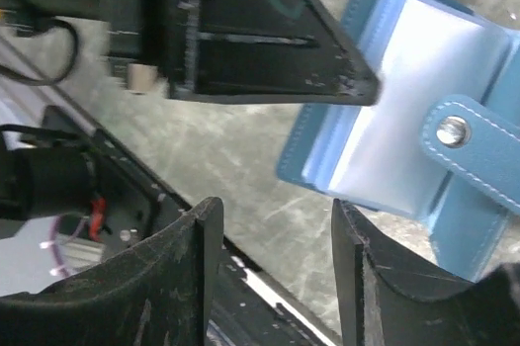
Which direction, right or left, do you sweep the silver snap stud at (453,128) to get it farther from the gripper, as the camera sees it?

Right

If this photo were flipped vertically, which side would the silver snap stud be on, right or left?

Right

